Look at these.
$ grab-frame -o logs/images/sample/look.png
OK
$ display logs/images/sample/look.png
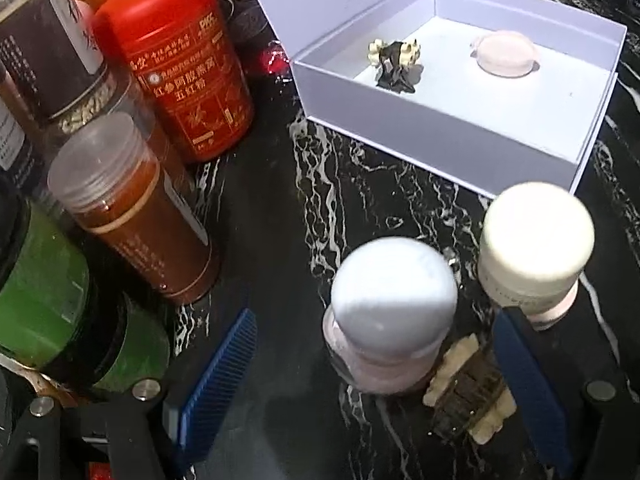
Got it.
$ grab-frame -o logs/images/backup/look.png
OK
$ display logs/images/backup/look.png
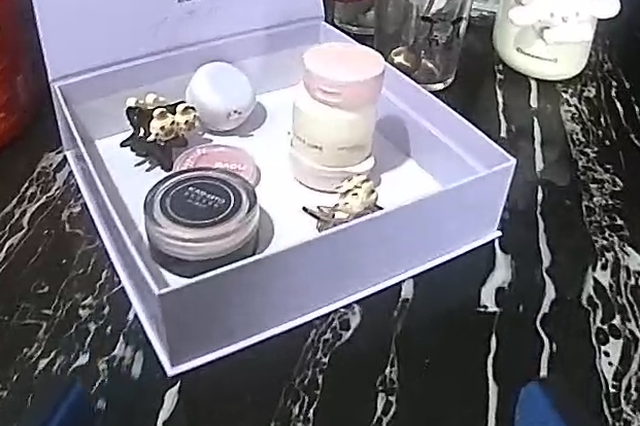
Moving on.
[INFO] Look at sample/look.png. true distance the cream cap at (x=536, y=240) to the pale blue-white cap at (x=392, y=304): 0.07 meters.
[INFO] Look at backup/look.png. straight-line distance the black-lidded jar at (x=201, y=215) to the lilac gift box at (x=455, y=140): 0.17 meters.
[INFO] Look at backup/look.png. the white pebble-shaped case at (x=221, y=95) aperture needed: 0.05 meters.
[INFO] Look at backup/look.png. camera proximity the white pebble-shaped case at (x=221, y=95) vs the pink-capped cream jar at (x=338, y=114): The pink-capped cream jar.
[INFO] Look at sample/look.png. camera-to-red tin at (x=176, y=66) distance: 0.25 meters.
